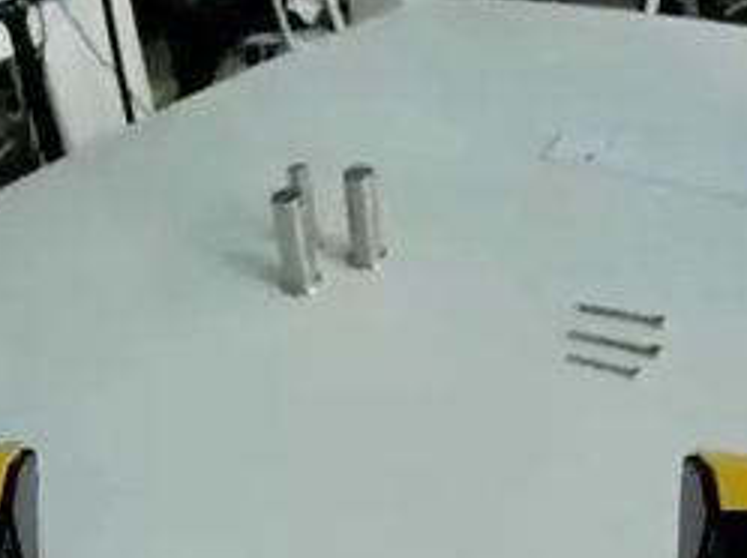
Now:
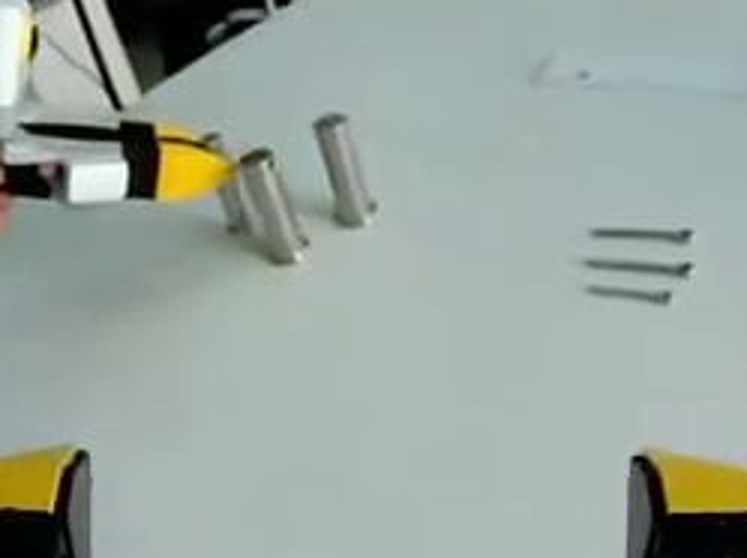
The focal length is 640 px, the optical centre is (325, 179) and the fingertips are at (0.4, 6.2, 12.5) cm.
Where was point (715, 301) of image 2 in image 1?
[680, 383]
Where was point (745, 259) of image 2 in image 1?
[714, 348]
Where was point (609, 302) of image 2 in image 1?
[585, 371]
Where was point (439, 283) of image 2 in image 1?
[437, 333]
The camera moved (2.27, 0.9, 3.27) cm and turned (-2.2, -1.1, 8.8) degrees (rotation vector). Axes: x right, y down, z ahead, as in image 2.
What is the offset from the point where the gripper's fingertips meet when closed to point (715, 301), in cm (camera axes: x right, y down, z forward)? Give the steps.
In image 1: (680, 383)
Lens distortion: too large to triangulate
Depth ~ 24.1 cm
Right of the camera ~ 17.2 cm
Down from the camera ~ 5.4 cm
From the fingertips = (right, down, depth) - fingertips = (17.2, 5.4, 24.1) - (0.4, 6.2, 12.5) = (16.8, -0.8, 11.6) cm
Between the fingers? no
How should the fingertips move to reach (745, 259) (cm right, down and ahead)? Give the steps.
In image 1: (714, 348)
Lens distortion: too large to triangulate
Depth ~ 25.5 cm
Right of the camera ~ 19.9 cm
Down from the camera ~ 3.8 cm
From the fingertips = (right, down, depth) - fingertips = (19.9, 3.8, 25.5) - (0.4, 6.2, 12.5) = (19.5, -2.4, 13.0) cm
Between the fingers? no
